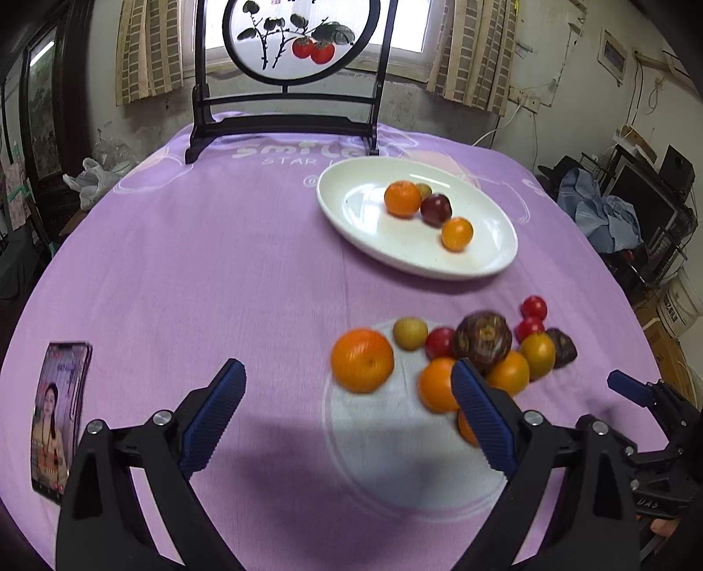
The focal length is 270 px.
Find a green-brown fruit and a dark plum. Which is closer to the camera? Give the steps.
Green-brown fruit: pixel (409, 333), depth ≈ 19.6 cm
Dark plum: pixel (436, 210), depth ≈ 29.6 cm
Compare the depths: 19.6 < 29.6
Answer: green-brown fruit
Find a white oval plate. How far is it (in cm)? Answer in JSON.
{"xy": [360, 211], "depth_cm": 31.6}
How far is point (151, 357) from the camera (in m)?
0.170
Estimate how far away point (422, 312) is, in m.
0.233
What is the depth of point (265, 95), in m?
0.384
